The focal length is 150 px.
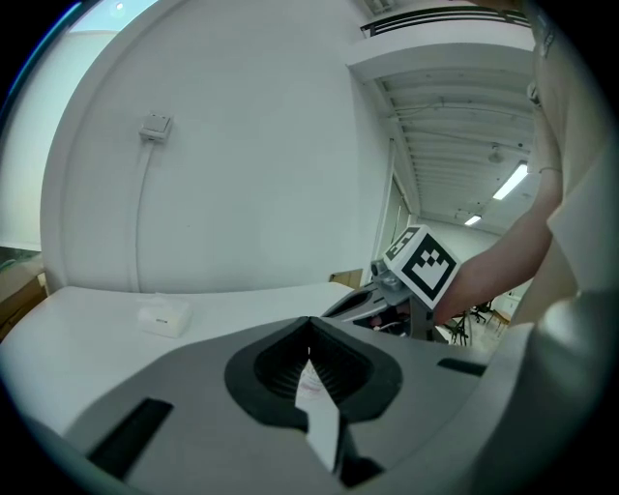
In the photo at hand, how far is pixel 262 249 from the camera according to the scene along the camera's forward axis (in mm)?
613

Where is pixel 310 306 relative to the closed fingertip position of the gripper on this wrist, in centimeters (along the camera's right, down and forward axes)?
(-0.4, 15.5, 37.7)

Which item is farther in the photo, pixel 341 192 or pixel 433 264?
pixel 341 192

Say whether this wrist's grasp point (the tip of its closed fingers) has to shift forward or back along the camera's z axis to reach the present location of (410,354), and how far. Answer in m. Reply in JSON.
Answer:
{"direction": "back", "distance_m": 0.058}

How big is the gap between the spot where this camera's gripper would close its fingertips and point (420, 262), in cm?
11.8

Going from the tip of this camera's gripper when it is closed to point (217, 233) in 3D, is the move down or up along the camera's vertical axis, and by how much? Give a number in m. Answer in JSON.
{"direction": "up", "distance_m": 0.102}

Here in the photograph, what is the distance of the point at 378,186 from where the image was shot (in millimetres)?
1372

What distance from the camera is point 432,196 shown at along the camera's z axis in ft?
9.23

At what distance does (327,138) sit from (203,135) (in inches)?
25.20

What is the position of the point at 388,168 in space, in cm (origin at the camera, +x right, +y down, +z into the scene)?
(93.9, -94.1, 149.8)

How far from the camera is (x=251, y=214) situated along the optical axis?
1.781 feet

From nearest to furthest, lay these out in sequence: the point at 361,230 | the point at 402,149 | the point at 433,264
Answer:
the point at 433,264
the point at 361,230
the point at 402,149

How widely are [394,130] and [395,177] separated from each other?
99.7cm

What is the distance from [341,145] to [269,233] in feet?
2.42

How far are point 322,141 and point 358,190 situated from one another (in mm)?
511

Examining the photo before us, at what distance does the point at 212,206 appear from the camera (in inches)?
17.05

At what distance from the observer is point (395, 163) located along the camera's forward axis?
1.84 meters

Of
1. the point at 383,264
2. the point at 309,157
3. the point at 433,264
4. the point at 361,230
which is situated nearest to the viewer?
the point at 433,264

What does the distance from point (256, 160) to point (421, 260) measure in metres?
0.60

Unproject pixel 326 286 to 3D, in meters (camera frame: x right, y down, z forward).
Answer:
(0.082, 0.194, 0.698)

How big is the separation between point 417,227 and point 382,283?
83 millimetres

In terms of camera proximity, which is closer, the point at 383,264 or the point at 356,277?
the point at 383,264

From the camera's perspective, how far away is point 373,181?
127.1 cm

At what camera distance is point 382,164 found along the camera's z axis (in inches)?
53.36

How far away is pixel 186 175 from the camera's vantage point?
1.137 feet

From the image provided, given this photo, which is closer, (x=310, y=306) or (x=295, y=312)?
(x=295, y=312)

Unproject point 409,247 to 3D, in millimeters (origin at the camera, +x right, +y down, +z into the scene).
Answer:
(105, 1, 136)
